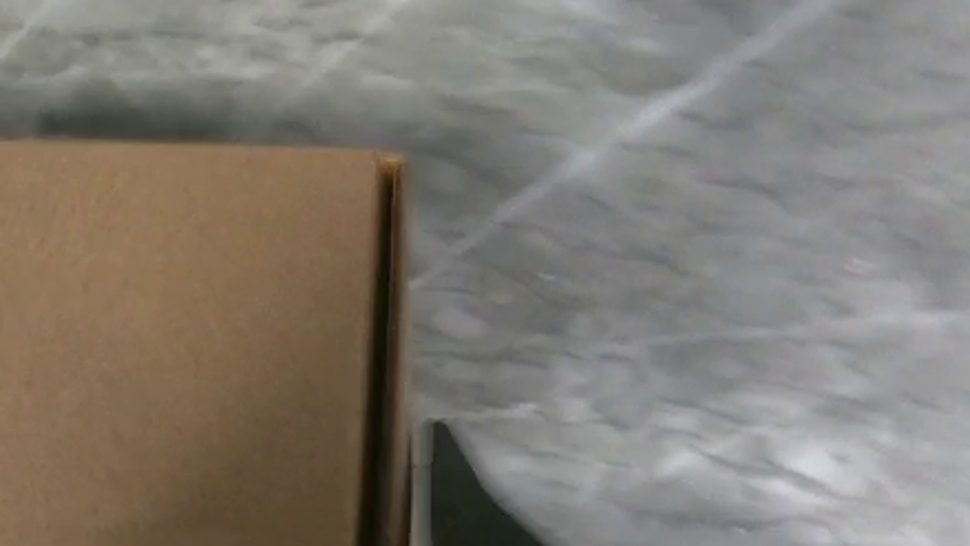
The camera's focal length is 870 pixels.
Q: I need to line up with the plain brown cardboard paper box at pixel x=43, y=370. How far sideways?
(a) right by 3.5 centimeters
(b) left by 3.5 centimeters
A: b
